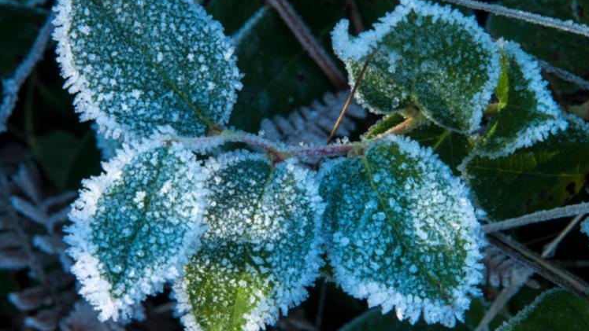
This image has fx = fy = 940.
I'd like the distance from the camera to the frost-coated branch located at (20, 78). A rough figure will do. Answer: Approximately 0.22 m.
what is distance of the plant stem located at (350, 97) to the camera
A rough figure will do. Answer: Maybe 0.19 m.
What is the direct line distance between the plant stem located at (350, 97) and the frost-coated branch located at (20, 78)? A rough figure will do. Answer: About 0.08 m.
